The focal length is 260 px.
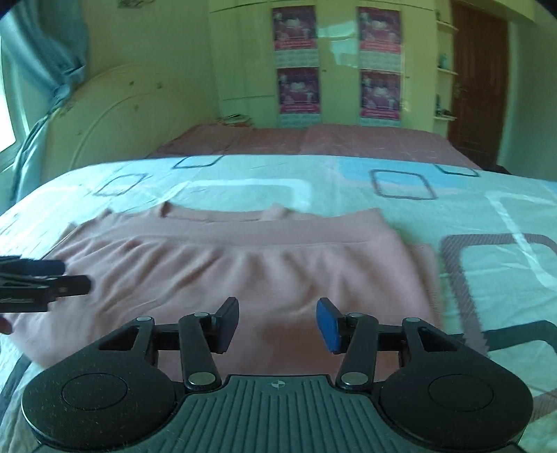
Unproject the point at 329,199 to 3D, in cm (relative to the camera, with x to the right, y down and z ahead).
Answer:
(7.4, -6.0, 37.3)

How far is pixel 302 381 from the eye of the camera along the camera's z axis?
5.7 cm

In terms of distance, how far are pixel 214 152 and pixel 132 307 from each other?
145.9 centimetres

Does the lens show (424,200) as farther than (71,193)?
No

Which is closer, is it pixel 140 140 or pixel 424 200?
pixel 424 200

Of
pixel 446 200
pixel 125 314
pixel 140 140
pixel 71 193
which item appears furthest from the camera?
pixel 140 140

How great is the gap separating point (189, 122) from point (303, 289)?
2.044 metres

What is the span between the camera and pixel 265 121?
2361mm

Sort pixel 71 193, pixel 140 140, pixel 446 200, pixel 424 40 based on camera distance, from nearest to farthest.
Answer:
1. pixel 446 200
2. pixel 71 193
3. pixel 140 140
4. pixel 424 40

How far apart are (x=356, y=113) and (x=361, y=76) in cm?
36.8

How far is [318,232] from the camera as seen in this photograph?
0.979 feet

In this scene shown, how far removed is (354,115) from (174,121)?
62.30 inches

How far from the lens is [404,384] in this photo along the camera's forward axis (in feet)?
0.166

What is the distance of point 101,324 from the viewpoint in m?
0.204

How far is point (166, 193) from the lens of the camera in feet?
1.437

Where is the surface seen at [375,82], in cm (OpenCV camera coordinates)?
(87.3, -143.3, 191.3)

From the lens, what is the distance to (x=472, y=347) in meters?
0.168

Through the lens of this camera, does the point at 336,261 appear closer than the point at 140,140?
Yes

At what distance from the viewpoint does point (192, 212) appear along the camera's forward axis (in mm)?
367

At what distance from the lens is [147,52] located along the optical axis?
3.959 feet

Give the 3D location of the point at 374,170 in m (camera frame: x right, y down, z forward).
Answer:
(0.177, -0.131, 0.448)

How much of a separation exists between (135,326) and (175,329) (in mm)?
15

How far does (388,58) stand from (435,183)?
2.133m
